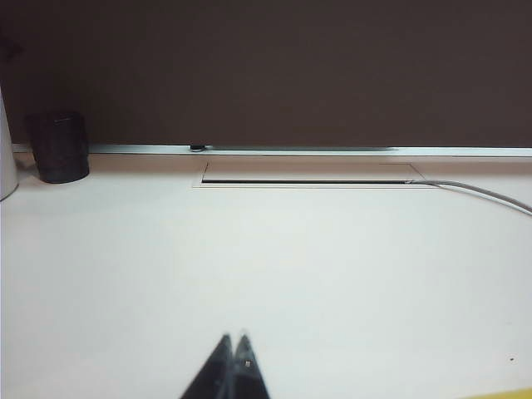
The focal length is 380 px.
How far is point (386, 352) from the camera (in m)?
0.311
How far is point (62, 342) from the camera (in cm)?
31.4
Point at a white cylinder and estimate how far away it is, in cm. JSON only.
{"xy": [8, 169], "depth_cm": 55.1}
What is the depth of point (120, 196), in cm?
56.7
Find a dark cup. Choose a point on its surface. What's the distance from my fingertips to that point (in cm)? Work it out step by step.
Where the fingertips would meet: at (236, 351), depth ≈ 9.5 cm
Dark cup: at (58, 136), depth ≈ 57.6 cm
Forward = object depth − fingertip depth = 57.6 − 9.5 = 48.1 cm
Right of the fingertips ≈ -31.6 cm
Down from the fingertips ≈ -13.5 cm
Distance = √(forward² + right² + down²) = √(48.1² + (-31.6)² + (-13.5)²) = 59.1 cm
